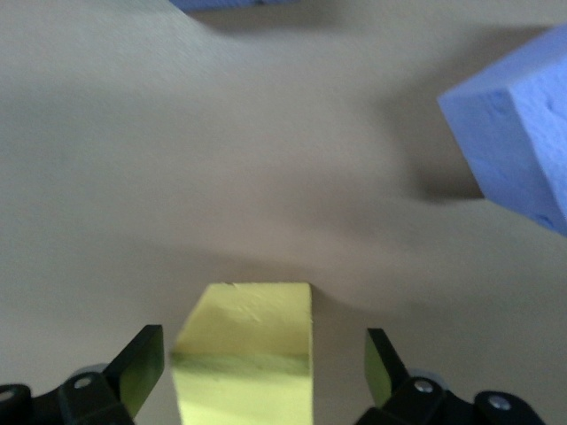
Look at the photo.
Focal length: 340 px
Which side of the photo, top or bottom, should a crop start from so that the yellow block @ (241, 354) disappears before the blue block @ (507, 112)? Bottom.
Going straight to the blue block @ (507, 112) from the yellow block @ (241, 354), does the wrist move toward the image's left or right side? Right.
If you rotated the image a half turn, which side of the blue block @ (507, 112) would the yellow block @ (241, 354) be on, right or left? Right.
